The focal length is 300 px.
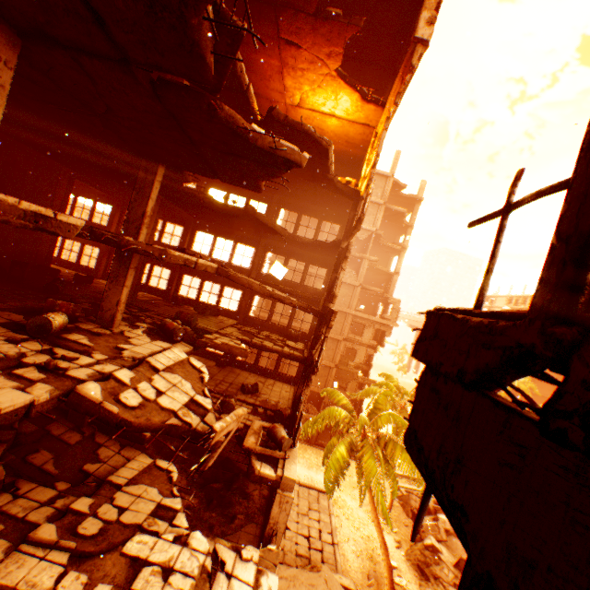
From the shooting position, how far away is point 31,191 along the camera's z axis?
1364 centimetres

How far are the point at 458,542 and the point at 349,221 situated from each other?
26531 mm

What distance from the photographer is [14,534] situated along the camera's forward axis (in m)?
5.73

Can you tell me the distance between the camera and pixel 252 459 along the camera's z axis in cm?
1016

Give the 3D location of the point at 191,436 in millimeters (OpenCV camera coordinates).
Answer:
(-2322, 3169, 6605)

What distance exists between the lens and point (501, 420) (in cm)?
139

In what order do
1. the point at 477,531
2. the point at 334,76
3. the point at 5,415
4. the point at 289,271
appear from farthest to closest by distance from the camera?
the point at 289,271 > the point at 334,76 > the point at 5,415 > the point at 477,531

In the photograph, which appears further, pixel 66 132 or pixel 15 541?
pixel 66 132

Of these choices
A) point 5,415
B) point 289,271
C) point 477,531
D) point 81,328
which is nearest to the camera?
point 477,531

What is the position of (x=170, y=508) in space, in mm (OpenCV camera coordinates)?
(-3245, 5544, 7664)

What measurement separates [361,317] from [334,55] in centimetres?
2520

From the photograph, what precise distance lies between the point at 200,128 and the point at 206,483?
493 inches

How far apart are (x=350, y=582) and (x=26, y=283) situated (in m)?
22.6

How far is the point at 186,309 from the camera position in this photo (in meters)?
18.0

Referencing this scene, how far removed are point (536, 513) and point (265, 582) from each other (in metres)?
8.06

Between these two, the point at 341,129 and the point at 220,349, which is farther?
the point at 341,129

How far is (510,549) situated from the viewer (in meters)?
1.16

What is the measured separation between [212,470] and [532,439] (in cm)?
1348

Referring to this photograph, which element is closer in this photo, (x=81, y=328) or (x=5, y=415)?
(x=5, y=415)

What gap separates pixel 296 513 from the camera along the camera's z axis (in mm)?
21250

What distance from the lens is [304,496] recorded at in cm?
2323

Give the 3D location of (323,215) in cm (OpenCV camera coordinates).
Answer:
(184, -523, 1934)

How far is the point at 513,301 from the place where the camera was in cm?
7550
